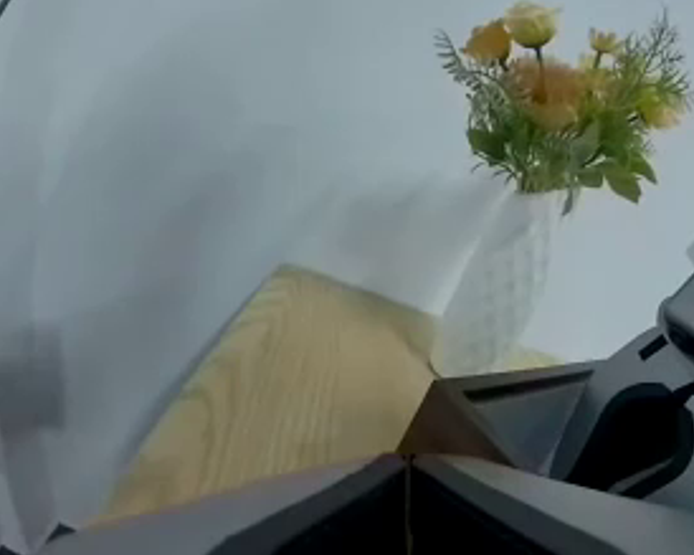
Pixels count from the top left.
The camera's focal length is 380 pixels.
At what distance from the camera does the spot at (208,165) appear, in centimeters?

42.7

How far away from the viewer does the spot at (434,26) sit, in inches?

14.6

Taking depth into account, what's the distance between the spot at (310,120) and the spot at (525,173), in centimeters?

24.9

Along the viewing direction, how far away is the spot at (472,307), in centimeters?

29.9

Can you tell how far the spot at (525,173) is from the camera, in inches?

10.1

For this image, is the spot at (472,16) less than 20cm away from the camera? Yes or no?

No

